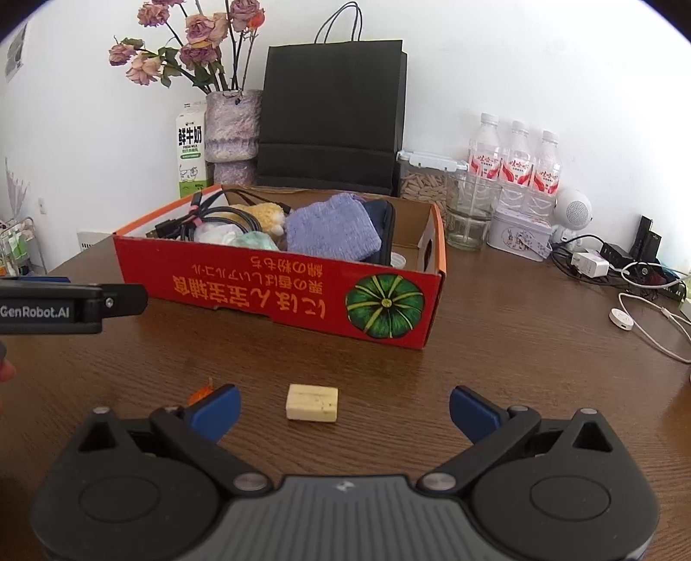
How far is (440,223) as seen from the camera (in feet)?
1.07

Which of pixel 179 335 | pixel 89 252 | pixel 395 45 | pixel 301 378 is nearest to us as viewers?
pixel 301 378

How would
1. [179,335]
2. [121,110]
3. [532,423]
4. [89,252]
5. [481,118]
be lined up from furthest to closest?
1. [121,110]
2. [481,118]
3. [89,252]
4. [179,335]
5. [532,423]

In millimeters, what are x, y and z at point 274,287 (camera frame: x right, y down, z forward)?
(-58, -19, 253)

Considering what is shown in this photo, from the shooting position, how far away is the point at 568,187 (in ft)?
1.57

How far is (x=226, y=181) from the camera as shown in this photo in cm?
57.5

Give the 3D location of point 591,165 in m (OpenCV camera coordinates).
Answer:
(0.492, -0.295, 0.454)

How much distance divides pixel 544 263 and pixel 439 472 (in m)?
0.52

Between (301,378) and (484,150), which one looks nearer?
(301,378)

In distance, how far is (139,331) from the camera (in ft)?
0.82

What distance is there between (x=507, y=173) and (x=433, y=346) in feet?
1.36

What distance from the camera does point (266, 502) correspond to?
0.05 m

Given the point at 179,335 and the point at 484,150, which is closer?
the point at 179,335

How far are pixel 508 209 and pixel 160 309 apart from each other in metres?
0.54

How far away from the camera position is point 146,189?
762mm

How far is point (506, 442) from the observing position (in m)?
0.07

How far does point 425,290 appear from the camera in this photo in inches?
8.89

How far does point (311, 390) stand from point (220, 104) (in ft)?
1.84

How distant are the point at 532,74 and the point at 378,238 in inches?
20.72

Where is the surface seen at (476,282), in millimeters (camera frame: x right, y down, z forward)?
(160, -36, 374)

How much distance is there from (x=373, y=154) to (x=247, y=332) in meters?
0.37

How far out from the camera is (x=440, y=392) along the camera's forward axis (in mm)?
221

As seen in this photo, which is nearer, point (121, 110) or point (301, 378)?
point (301, 378)
